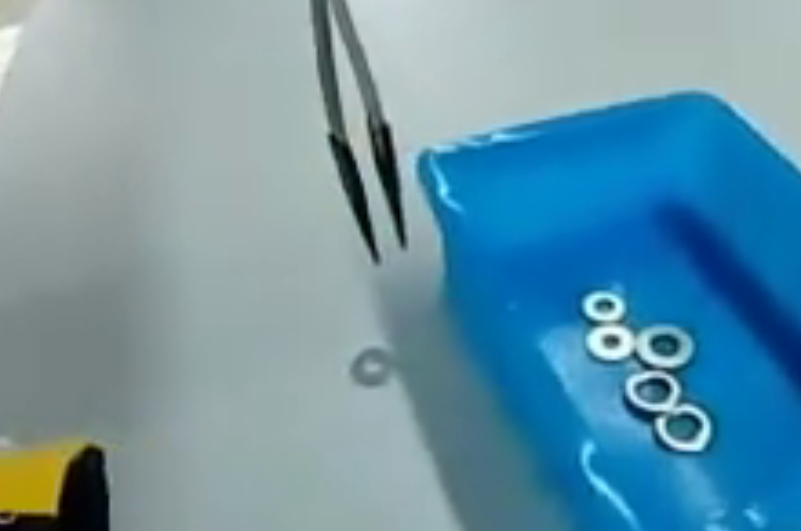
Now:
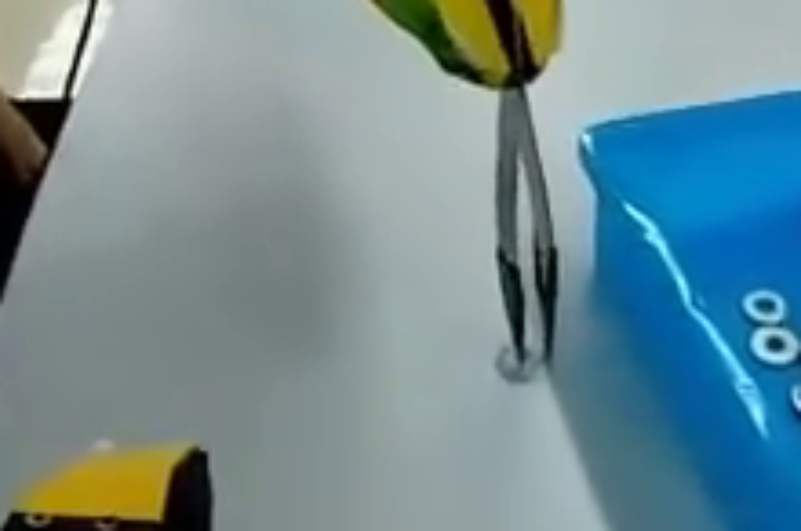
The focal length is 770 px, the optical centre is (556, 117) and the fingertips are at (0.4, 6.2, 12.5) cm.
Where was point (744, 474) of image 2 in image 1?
[576, 464]
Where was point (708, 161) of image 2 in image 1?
[549, 173]
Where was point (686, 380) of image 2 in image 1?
[525, 378]
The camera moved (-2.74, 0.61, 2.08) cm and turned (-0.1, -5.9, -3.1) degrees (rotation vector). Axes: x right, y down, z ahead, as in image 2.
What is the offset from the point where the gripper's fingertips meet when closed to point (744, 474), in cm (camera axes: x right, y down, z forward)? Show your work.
In image 1: (576, 464)
Lens distortion: too large to triangulate
Depth by eye ≈ 16.4 cm
Right of the camera ≈ 4.4 cm
Down from the camera ≈ 8.4 cm
From the fingertips = (right, down, depth) − fingertips = (4.4, 8.4, 16.4) − (0.4, 6.2, 12.5) = (4.0, 2.2, 3.9) cm
Between the fingers? no
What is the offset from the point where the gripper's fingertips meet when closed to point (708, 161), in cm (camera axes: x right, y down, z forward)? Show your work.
In image 1: (549, 173)
Lens distortion: small
Corrected for the turn = (549, 173) rotated by (0.1, 5.9, 3.1) degrees = (625, 174)
Shift in x = 625 − 708 = -83 px
Pixels from centre = 625 − 556 = 69 px
Depth = (focal length × move right − pixels from centre × move ahead) ÷ shift = (770 × (-2.74) − 69 × 2.08) ÷ (-83) = (-2109.8 − 143.52) ÷ (-83) = -2253.32 ÷ (-83) = 27.1 cm
Right of the camera = (x − centre x) × depth ÷ focal length = (708 − 556) × 27.1 ÷ 770 = 5.3 cm
Down from the camera = (y − centre y) × depth ÷ focal length = (161 − 117) × 27.1 ÷ 770 = 1.5 cm
From the fingertips = (right, down, depth) − fingertips = (5.3, 1.5, 27.1) − (0.4, 6.2, 12.5) = (4.9, -4.7, 14.6) cm
Between the fingers? no
